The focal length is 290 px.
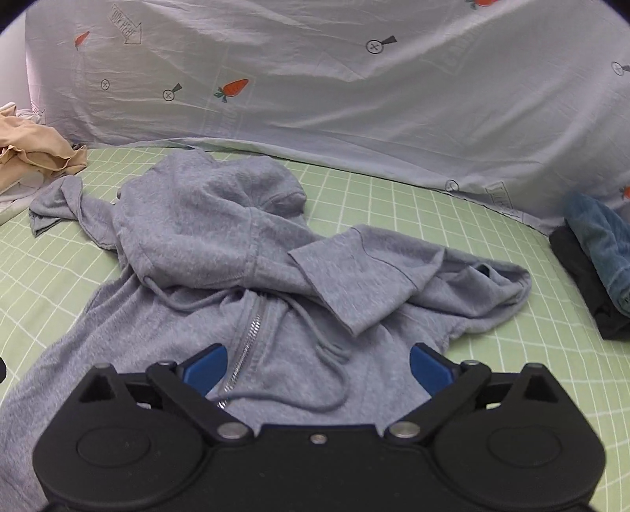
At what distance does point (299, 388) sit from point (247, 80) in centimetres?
51.8

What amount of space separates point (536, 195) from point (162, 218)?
24.66 inches

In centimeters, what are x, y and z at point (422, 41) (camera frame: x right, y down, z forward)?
(16.9, -38.5, 35.2)

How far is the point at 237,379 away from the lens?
0.203 meters

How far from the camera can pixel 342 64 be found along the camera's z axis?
41.2 centimetres

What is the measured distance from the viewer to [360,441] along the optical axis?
0.053 m

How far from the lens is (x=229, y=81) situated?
17.60 inches

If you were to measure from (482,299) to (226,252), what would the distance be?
254mm

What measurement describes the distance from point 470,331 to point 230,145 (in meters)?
0.508

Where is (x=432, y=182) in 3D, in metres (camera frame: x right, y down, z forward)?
(0.209, -0.169, 0.504)

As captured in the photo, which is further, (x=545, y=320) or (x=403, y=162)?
(x=403, y=162)

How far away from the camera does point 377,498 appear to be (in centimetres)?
3.8

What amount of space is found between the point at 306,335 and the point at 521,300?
0.875ft

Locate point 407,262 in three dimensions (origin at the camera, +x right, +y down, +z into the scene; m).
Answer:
(0.089, -0.010, 0.292)

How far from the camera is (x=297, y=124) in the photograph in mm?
501

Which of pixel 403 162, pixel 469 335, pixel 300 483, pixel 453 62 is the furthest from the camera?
pixel 403 162

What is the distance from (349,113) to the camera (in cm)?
47.6

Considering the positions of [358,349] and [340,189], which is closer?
[358,349]

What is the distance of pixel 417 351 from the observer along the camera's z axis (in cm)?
12.0

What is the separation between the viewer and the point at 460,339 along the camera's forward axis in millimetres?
265

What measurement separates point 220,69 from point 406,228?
44.3cm

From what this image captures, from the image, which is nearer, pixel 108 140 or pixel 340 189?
pixel 340 189

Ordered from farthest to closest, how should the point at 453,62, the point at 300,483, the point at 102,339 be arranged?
the point at 453,62 > the point at 102,339 > the point at 300,483
